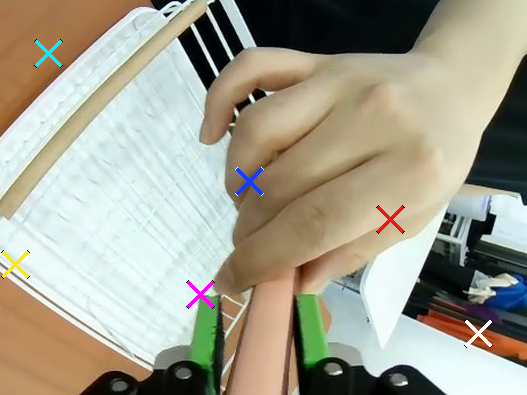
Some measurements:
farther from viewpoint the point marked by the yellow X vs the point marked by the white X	The point marked by the white X.
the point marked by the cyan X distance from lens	360 mm.
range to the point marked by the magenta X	625 mm.
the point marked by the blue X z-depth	185 mm.
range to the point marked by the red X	165 mm.
